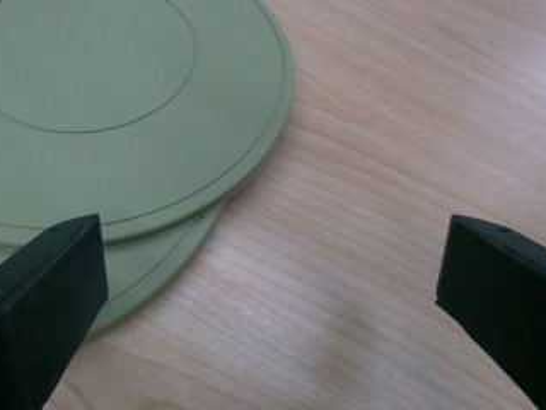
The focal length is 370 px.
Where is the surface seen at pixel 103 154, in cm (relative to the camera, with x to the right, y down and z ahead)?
(-5.7, -1.7, 11.9)

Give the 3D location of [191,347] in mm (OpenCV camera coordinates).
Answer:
(-25, 43, 111)

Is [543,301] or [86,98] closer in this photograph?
[543,301]

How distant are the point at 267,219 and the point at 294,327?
3.8cm

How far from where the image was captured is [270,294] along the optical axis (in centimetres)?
12.3

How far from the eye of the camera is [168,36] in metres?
0.15

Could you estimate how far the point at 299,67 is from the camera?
17.3cm

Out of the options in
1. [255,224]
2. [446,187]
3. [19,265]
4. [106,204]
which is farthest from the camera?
[446,187]

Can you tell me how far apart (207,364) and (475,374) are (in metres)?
0.09

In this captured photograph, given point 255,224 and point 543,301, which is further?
point 255,224

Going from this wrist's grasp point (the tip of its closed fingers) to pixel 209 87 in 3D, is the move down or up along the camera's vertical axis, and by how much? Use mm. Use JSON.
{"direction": "up", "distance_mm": 51}

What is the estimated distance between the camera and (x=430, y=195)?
154 millimetres

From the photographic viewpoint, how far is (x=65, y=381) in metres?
0.10

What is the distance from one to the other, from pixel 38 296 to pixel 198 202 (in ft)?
0.21

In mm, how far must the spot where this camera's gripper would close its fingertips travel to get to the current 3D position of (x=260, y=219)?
22

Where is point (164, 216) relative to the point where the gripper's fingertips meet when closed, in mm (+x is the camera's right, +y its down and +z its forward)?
(-33, -3, 2)

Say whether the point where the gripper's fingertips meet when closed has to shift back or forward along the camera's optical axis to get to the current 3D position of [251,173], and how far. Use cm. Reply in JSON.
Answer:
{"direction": "forward", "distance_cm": 1.9}

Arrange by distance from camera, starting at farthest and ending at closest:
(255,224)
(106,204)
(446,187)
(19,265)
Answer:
(446,187)
(255,224)
(106,204)
(19,265)

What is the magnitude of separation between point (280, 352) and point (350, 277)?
36mm

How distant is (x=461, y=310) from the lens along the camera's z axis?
0.292 ft

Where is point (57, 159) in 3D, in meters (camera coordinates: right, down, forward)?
(-0.070, -0.015, 0.114)

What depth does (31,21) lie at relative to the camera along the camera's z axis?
0.14 metres

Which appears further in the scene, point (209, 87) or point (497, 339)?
point (209, 87)

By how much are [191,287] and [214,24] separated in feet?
0.36

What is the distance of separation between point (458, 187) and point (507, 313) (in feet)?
0.30

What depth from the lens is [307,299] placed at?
12.5 cm

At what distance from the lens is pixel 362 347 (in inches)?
4.79
